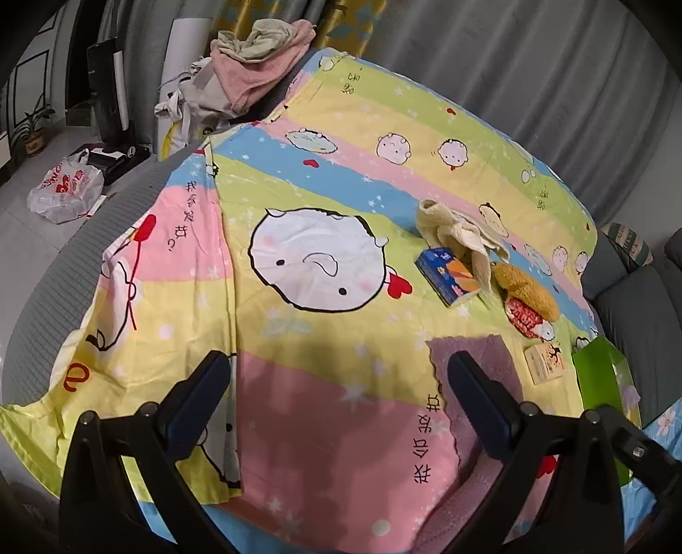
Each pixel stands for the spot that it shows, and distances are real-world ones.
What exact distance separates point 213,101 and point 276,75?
145 millimetres

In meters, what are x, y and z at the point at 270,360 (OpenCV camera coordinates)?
(-0.051, 0.058, 0.175)

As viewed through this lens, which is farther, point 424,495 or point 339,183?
point 339,183

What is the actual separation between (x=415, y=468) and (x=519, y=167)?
27.19 inches

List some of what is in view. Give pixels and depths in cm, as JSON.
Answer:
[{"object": "cream cloth", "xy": [460, 230], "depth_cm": 26.8}, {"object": "cartoon-print bedsheet", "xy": [324, 204], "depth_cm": 31.9}]

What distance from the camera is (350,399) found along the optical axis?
17.8 cm

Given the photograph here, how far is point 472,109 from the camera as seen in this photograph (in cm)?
74.7

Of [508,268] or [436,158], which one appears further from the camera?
[436,158]

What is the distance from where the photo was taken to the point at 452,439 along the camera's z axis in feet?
0.570

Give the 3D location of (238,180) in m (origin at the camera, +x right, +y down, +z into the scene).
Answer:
(-0.128, -0.122, 0.290)

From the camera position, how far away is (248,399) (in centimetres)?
15.0

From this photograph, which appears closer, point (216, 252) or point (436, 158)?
point (216, 252)

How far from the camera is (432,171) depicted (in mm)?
515

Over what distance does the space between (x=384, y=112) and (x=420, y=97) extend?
0.098 metres

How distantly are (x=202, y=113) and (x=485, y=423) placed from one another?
0.602 meters

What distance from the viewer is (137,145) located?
0.871m

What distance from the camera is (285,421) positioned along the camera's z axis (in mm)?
151

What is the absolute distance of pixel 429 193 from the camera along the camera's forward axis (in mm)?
470
